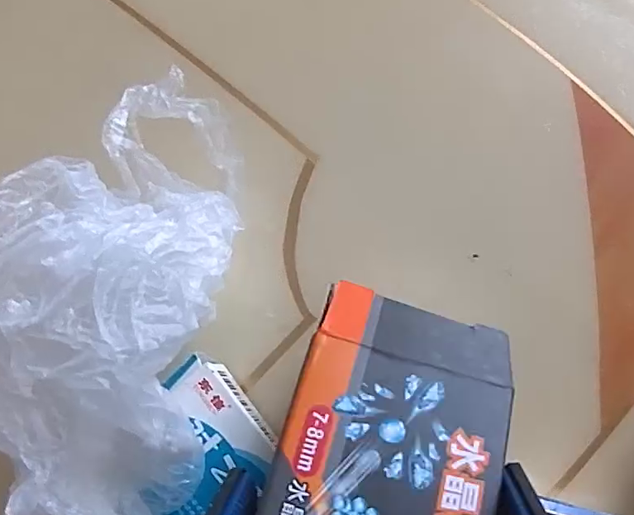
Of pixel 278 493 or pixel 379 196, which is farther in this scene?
pixel 379 196

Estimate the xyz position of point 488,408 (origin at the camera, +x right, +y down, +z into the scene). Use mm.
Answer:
(40, 34, 110)

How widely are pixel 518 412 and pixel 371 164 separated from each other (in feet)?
0.324

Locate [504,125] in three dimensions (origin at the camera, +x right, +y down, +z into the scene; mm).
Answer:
(68, -52, 177)

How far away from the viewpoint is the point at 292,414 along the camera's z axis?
10.7cm

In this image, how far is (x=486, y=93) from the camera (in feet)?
0.594

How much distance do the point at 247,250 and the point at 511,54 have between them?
129 mm

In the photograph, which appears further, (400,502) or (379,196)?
(379,196)

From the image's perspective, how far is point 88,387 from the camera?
0.344 ft

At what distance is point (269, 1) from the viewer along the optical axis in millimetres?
203

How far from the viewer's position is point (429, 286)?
0.165 meters

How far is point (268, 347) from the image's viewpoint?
0.544 feet

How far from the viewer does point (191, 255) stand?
4.98 inches

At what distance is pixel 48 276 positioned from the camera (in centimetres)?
10.5

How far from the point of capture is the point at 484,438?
0.344 feet

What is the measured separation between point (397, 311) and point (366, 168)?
67mm

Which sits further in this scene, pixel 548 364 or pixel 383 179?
pixel 383 179

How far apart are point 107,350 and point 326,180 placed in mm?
100

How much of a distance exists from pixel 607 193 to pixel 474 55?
0.075 m

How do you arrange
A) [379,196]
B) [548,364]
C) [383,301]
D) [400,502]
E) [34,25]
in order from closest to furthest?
1. [400,502]
2. [383,301]
3. [548,364]
4. [379,196]
5. [34,25]

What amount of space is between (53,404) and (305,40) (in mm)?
161

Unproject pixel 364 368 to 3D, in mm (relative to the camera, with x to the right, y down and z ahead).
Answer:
(11, 25, 114)

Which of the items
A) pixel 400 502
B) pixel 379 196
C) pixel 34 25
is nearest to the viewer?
pixel 400 502
